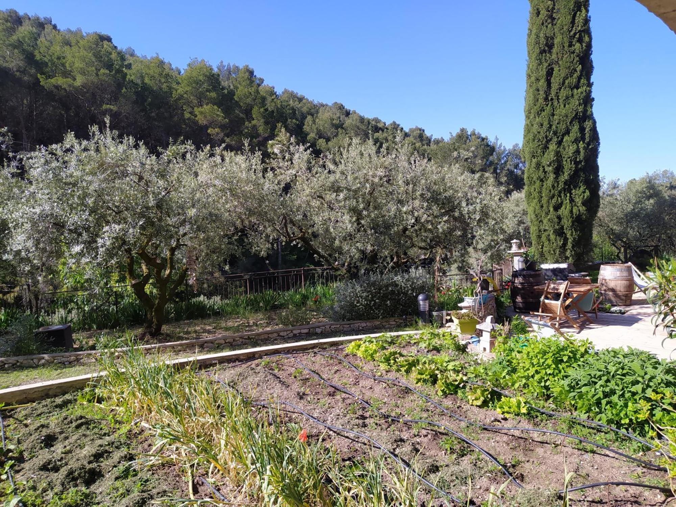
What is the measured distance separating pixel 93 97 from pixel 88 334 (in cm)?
1654

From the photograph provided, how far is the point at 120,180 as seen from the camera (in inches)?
250

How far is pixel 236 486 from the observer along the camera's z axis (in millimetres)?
2424

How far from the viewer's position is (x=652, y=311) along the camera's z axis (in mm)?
7809

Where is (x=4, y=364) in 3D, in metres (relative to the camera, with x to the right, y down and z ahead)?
(-4.85, 1.62, 5.89)

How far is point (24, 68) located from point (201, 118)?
7908 mm

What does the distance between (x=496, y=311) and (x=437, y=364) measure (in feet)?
11.7

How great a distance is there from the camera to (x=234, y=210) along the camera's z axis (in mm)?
9336

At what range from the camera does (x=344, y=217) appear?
8.46 metres

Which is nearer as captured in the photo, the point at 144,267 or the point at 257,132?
the point at 144,267

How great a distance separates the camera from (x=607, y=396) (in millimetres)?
3004

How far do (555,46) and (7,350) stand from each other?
1556cm

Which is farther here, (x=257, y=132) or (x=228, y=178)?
(x=257, y=132)

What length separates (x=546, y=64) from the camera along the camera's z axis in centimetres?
1275

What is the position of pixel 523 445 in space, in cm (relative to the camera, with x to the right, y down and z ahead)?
(131, 137, 288)

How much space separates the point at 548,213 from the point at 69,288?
14.0m

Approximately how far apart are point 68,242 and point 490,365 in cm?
598

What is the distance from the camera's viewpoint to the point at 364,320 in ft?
25.6

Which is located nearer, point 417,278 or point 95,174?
point 95,174

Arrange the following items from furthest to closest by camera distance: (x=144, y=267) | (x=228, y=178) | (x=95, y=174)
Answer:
1. (x=228, y=178)
2. (x=144, y=267)
3. (x=95, y=174)

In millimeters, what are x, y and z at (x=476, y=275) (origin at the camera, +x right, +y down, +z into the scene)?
(2707, 434, 7949)

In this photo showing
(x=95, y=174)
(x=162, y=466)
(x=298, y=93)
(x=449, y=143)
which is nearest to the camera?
(x=162, y=466)

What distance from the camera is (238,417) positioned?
8.63ft
